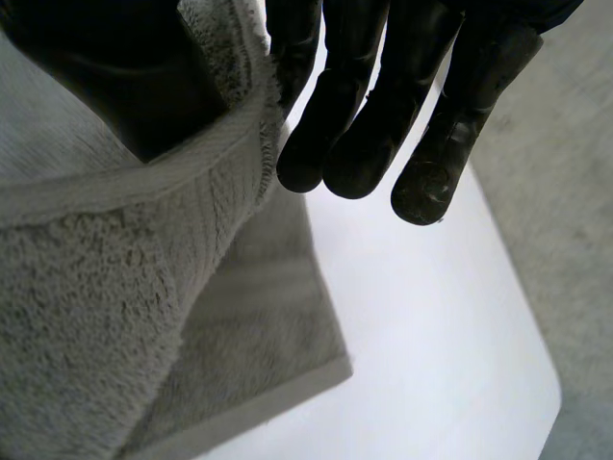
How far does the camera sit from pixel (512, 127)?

23.5 in

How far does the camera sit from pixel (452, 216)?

21.1 in

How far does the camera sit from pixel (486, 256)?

22.5 in

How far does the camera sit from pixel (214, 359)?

9.6 in

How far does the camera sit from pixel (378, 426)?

12.6 in

